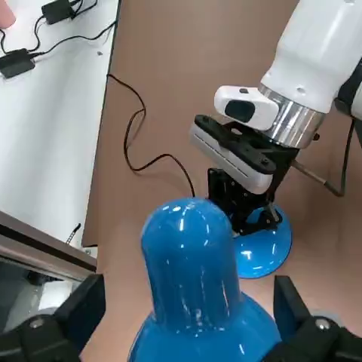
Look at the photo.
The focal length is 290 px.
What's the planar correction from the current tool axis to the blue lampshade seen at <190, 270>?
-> right: 0.1 cm, up: 0.8 cm
